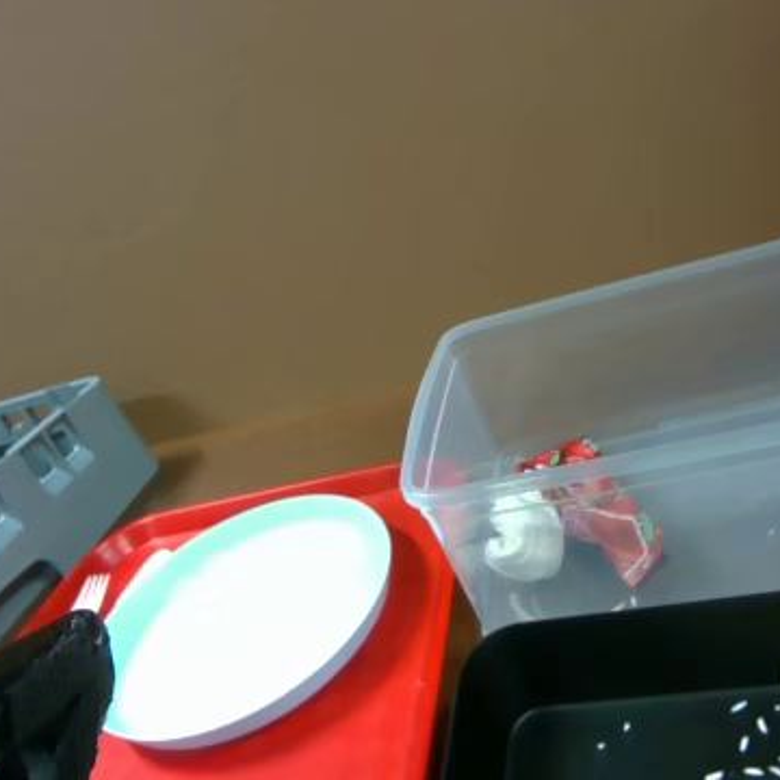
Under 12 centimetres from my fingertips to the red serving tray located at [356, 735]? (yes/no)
No
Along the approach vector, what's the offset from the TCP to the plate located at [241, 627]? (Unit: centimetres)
23.9 centimetres
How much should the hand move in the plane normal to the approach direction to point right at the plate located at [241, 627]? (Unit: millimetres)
Left 121 millimetres / down 223 millimetres
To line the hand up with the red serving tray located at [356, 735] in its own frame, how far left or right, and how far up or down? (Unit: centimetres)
Left 4.2 centimetres / down 20.2 centimetres
